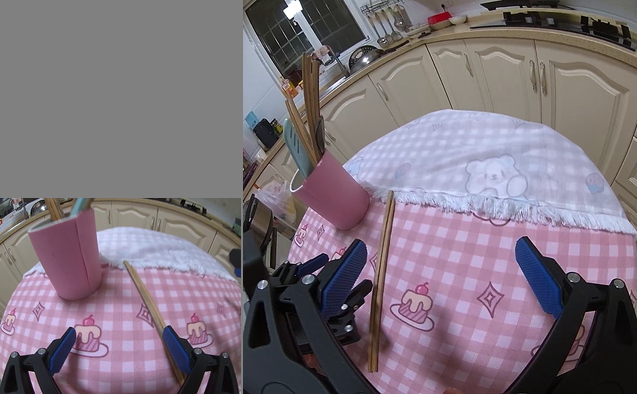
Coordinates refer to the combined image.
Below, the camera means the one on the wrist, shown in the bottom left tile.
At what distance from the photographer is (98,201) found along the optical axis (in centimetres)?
73.0

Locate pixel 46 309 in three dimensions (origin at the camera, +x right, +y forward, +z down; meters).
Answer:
(-0.111, 0.141, 0.020)

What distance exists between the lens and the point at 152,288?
164 millimetres

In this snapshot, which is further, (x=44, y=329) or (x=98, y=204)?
(x=98, y=204)

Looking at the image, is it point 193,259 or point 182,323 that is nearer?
point 182,323

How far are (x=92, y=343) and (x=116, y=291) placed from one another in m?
0.080

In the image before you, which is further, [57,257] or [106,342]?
[106,342]

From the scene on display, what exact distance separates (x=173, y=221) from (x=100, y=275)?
0.700m

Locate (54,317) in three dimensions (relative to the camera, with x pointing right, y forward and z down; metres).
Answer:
(-0.091, 0.134, 0.030)

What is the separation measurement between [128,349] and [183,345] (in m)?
0.060

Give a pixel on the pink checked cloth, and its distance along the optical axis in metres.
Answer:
(118, 300), 0.151 metres

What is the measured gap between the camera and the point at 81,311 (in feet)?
0.461

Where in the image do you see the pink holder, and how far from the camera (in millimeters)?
[69, 255], 99 millimeters

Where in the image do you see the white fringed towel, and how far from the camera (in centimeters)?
[164,255], 21.7 centimeters

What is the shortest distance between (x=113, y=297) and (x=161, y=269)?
0.340ft

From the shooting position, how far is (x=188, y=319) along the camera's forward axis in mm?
132

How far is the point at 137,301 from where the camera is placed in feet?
0.494

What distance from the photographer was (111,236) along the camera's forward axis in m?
0.270

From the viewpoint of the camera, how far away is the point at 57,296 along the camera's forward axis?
0.157 meters

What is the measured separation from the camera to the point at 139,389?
84 millimetres
